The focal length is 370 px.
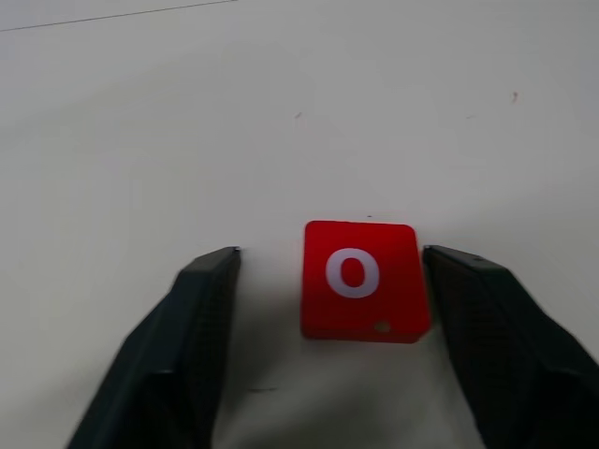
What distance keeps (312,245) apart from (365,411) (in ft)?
0.144

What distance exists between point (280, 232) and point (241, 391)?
0.048 m

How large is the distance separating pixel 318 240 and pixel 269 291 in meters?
0.021

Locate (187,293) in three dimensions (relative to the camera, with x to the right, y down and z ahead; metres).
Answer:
(-0.021, 0.013, 0.070)

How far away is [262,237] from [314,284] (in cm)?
2.9

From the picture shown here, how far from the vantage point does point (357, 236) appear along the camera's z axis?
4.09 inches

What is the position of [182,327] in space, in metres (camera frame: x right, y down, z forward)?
(-0.020, 0.018, 0.064)

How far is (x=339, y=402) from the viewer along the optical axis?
3.63 inches

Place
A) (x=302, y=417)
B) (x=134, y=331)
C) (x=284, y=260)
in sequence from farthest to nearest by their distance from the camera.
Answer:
(x=284, y=260) → (x=302, y=417) → (x=134, y=331)

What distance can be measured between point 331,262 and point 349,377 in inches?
1.19

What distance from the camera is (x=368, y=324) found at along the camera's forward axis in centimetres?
9.0

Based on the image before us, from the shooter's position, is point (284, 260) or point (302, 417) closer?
point (302, 417)

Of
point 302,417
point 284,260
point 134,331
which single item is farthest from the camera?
point 284,260

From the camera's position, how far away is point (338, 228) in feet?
0.345

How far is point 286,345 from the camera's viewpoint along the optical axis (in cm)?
10.0

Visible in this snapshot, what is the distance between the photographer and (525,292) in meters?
0.069

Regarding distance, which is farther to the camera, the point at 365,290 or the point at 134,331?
the point at 365,290

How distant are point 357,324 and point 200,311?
0.133ft

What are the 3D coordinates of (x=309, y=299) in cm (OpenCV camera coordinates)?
(0.4, 1.9, 9.3)

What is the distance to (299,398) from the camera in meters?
0.092

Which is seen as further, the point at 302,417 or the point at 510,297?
the point at 302,417

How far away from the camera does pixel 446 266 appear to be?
0.088 meters

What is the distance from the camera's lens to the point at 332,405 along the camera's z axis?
92mm
